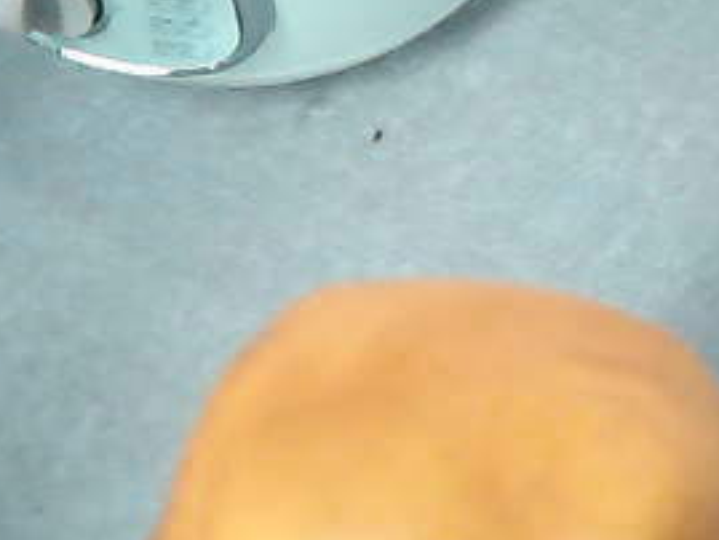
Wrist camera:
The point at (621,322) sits 10.9 centimetres from the camera.
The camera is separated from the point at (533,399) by 9.2 centimetres.
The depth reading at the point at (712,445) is 9.5 centimetres.
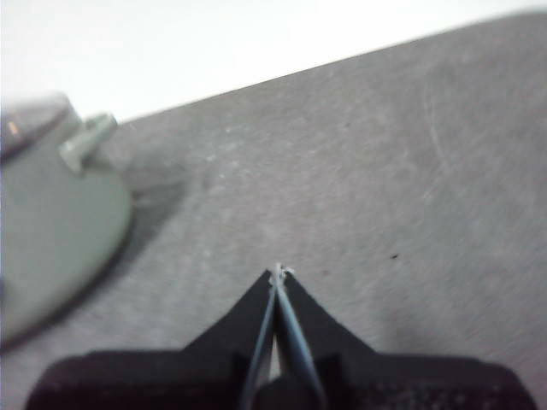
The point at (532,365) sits 19.9 centimetres from the camera.
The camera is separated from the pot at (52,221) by 31.0 centimetres.
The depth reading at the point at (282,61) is 71.0 centimetres.
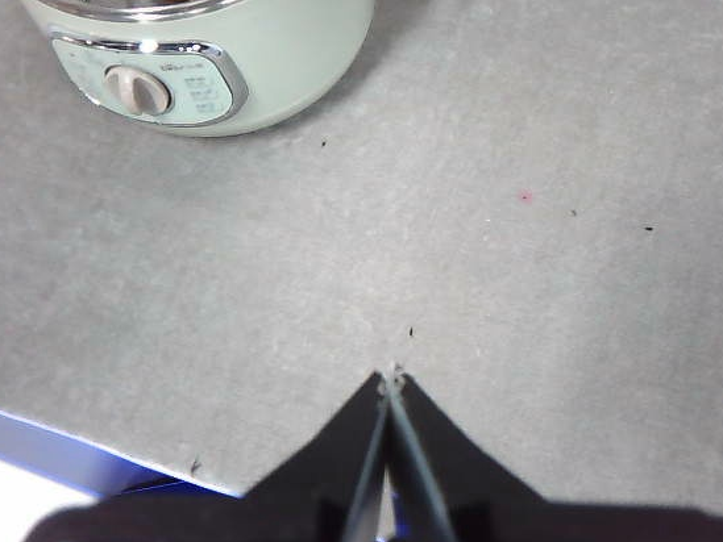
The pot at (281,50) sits 38.9 centimetres from the camera.
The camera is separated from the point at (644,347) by 38.8 centimetres.
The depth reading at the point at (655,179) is 43.1 centimetres.
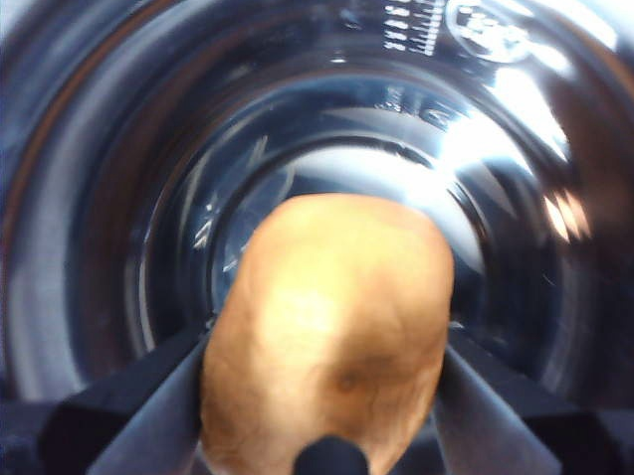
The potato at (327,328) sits 8.2 centimetres from the camera.
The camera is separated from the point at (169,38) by 12.4 centimetres.
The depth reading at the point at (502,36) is 12.1 centimetres.
